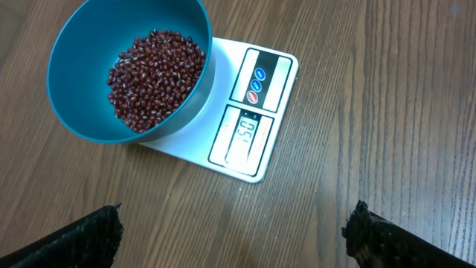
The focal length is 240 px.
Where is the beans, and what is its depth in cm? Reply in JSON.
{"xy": [155, 71], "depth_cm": 25.5}
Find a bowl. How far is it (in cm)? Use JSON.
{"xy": [82, 45], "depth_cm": 25.7}
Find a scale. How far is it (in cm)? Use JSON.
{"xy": [222, 60], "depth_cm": 28.5}
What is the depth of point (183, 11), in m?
0.249
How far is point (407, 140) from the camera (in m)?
0.245
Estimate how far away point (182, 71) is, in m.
0.256
